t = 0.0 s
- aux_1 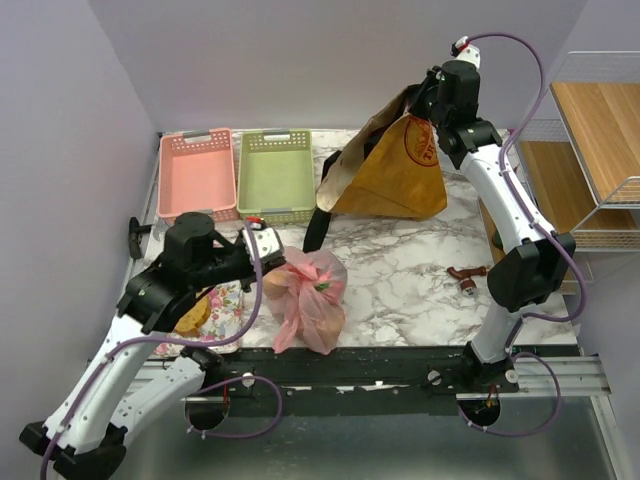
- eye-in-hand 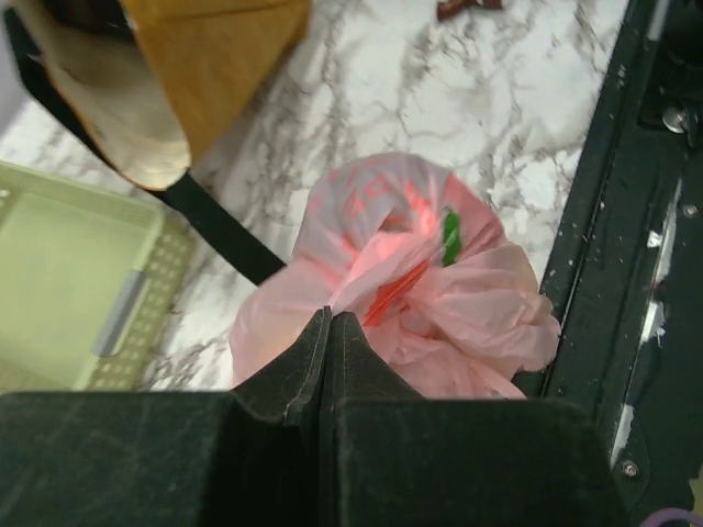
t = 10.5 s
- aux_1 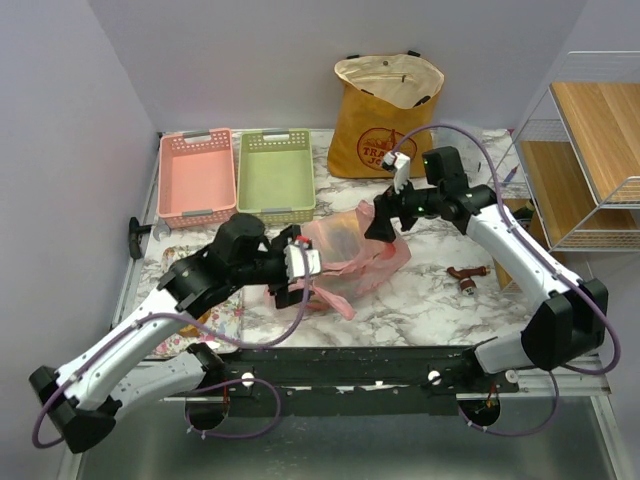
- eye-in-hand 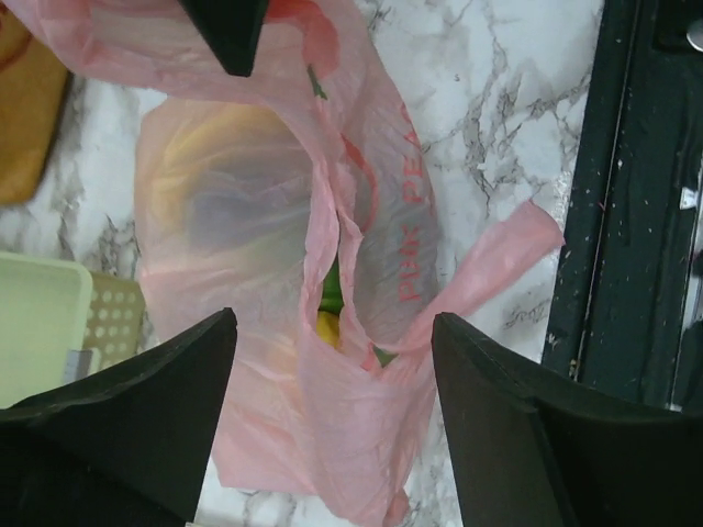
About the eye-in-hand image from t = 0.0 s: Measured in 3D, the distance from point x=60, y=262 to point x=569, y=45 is 635 millimeters.
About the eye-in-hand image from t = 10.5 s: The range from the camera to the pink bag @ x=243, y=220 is 327 millimeters.
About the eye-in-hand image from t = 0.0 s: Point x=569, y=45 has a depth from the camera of 476 millimeters.
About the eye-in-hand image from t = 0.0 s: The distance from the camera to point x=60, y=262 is 501 millimeters.
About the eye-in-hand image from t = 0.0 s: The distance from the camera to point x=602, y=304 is 390 millimeters.
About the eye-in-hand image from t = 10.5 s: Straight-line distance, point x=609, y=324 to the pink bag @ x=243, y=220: 292 millimeters.
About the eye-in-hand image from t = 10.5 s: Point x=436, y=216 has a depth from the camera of 357 millimeters.
